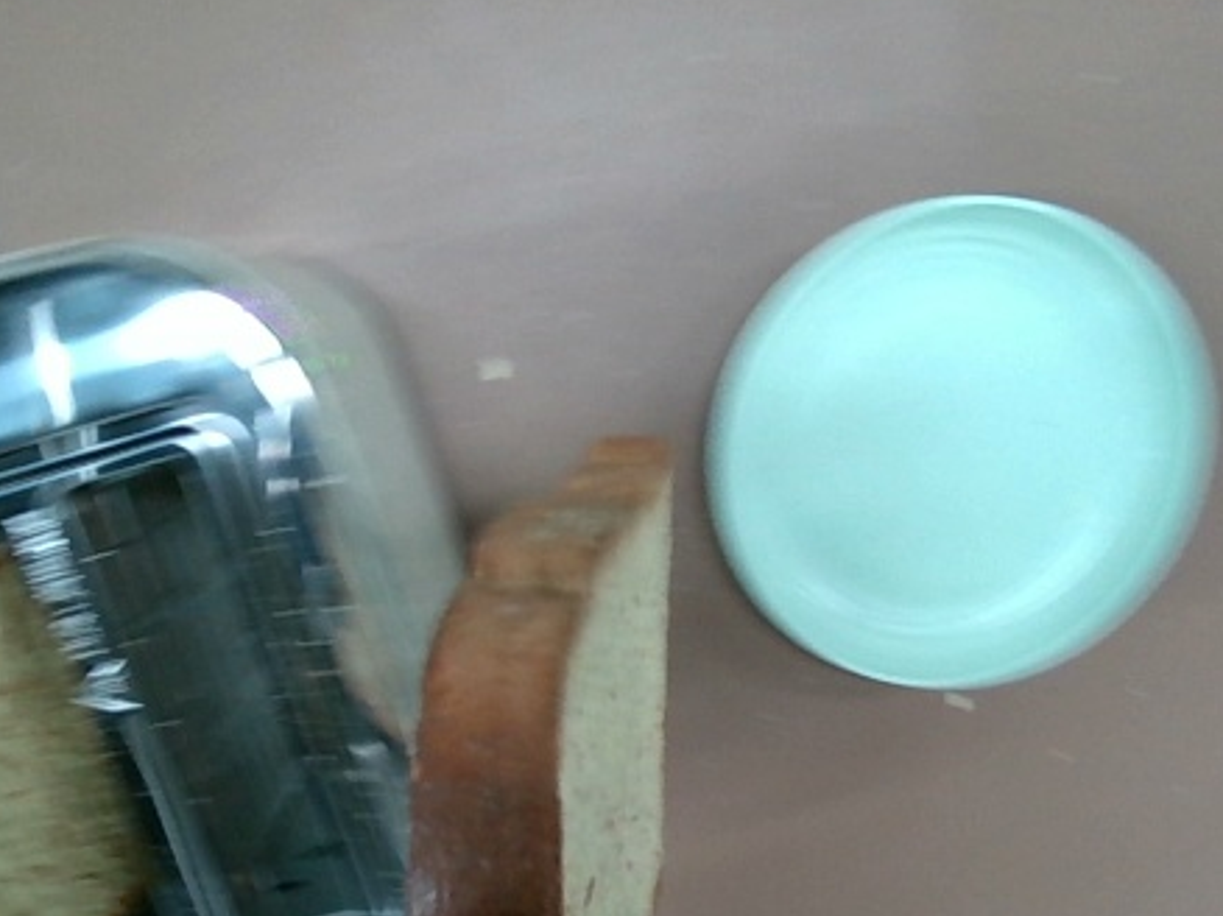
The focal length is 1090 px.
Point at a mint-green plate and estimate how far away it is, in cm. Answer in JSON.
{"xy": [967, 425], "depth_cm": 45.0}
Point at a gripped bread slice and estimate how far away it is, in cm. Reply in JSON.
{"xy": [540, 774], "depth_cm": 12.2}
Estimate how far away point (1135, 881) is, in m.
0.517
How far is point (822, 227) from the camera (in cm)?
43.3
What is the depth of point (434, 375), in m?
0.442
